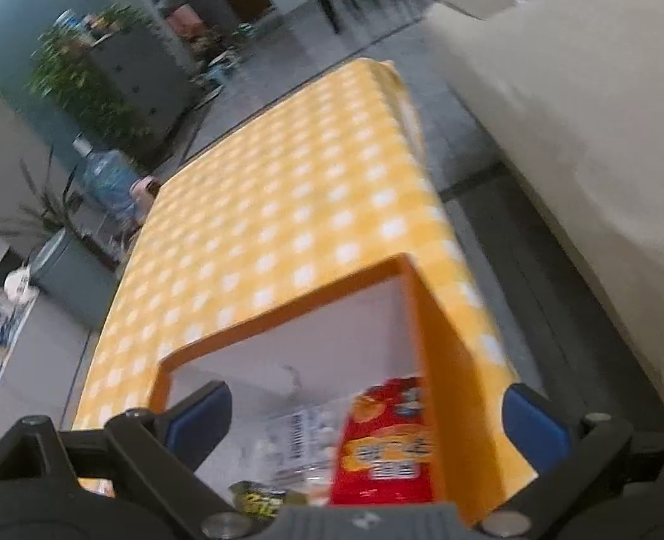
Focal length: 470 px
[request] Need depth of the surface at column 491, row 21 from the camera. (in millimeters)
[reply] 762 millimeters.
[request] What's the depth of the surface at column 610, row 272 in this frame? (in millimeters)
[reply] 441 millimeters.
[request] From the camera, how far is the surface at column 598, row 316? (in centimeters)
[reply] 71.9 centimeters.
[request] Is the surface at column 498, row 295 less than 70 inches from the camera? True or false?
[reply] True.
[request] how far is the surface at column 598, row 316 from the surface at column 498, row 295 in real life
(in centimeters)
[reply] 20.7 centimeters.
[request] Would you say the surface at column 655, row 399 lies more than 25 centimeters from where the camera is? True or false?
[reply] True.
